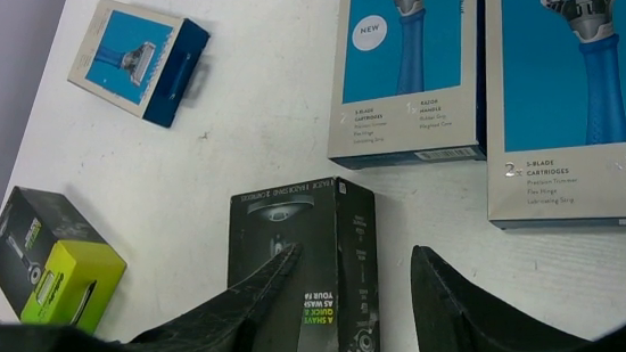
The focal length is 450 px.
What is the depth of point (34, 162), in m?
0.626
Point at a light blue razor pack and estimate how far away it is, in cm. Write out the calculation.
Location: (137, 60)
Endpoints: (117, 105), (157, 13)
Apparent span = √((157 − 117)² + (105 − 13)²) = 100 px
Physical span ≈ 11.0 cm
Depth = focal length × physical span ÷ apparent span = 450 × 11.0 ÷ 100 = 49.5 cm
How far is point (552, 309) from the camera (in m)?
0.266
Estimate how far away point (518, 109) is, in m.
0.266
